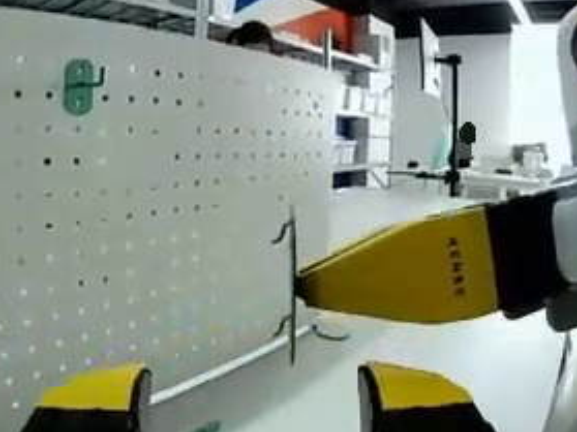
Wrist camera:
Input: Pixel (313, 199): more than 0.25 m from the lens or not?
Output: yep
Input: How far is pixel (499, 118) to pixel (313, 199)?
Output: ~525.2 cm
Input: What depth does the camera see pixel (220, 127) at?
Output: ~43.2 cm
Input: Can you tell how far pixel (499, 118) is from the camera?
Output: ~497.5 cm
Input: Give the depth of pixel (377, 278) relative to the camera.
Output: ~10.5 cm
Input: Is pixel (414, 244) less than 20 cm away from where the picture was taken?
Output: yep
